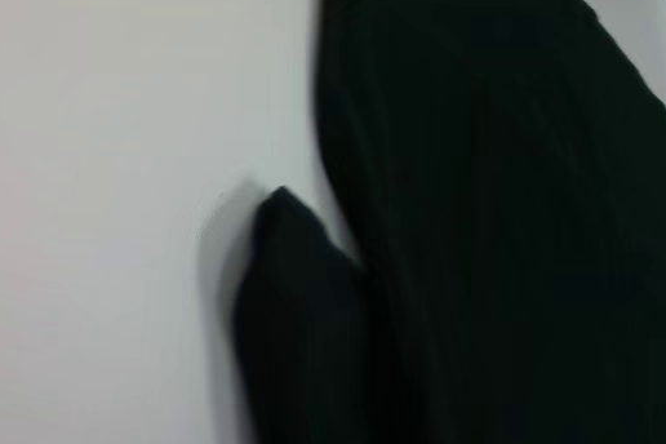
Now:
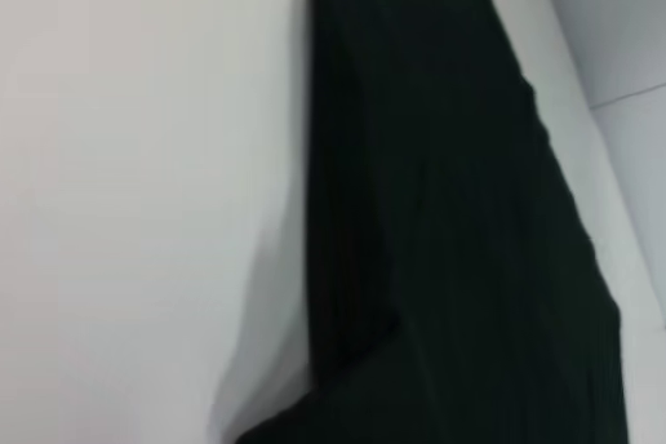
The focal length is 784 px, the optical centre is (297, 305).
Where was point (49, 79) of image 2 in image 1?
[119, 205]
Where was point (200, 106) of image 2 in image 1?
[243, 163]
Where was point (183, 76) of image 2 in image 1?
[222, 143]
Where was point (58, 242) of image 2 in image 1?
[164, 338]
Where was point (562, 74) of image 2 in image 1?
out of view
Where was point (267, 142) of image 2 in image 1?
[309, 165]
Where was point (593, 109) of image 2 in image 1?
out of view
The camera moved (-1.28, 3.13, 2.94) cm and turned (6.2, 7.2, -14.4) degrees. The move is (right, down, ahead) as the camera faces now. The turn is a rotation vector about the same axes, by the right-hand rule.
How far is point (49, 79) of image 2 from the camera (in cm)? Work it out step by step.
Match in image 1: (119, 205)
Lens distortion: small
Corrected for the turn = (119, 205) rotated by (-6.2, -7.2, 14.4) degrees = (36, 233)
Parallax in y = 233 − 79 = 154 px
Pixels from centre = 233 − 305 = -72 px
Depth = (focal length × move down − pixels from centre × move ahead) ÷ parallax = (784 × 3.13 − (-72) × 2.94) ÷ 154 = (2453.92 − (-211.68)) ÷ 154 = 2665.6 ÷ 154 = 17.3 cm
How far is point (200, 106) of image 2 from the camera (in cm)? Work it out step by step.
Match in image 1: (243, 163)
Lens distortion: small
Corrected for the turn = (243, 163) rotated by (-6.2, -7.2, 14.4) degrees = (172, 226)
Parallax in y = 226 − 106 = 120 px
Pixels from centre = 226 − 305 = -79 px
Depth = (focal length × move down − pixels from centre × move ahead) ÷ parallax = (784 × 3.13 − (-79) × 2.94) ÷ 120 = (2453.92 − (-232.26)) ÷ 120 = 2686.18 ÷ 120 = 22.4 cm
